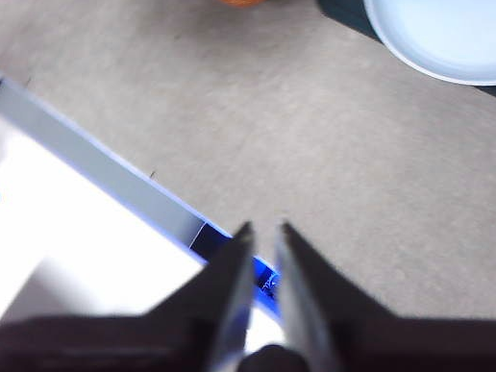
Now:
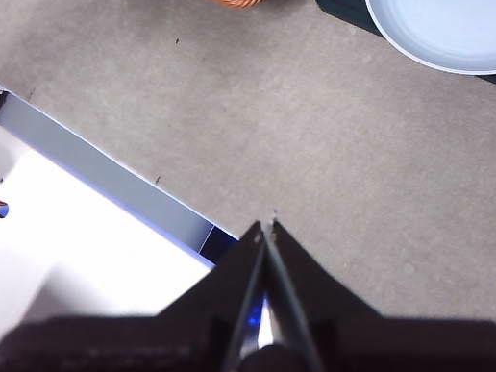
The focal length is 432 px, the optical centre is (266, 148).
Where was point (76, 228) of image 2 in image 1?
[67, 220]
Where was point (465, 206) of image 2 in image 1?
[458, 214]
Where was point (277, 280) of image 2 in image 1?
on the gripper
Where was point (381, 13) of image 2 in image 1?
[382, 20]
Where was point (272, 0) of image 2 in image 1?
[273, 1]
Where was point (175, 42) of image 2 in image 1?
[175, 39]
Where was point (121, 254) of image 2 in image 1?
[112, 248]
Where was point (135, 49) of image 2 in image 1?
[134, 43]
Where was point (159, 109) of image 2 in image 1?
[156, 104]
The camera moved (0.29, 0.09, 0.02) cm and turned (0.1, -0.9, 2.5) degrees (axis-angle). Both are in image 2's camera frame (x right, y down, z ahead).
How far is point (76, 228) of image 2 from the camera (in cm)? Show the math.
Same point in image 1: (67, 220)
Lens distortion: small
With the camera's turn undone = (67, 220) rotated by (-0.1, 0.9, -2.5) degrees = (78, 229)
Shift in x = 78 − 76 = 2 px, too small to triangulate
Estimated depth ≈ 48.7 cm
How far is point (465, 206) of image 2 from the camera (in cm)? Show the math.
Same point in image 1: (458, 214)
Lens distortion: small
With the camera's turn undone = (458, 214) rotated by (-0.1, 0.9, -2.5) degrees = (469, 207)
Shift in x = 469 − 465 = 4 px, too small to triangulate
Estimated depth ≈ 36.6 cm
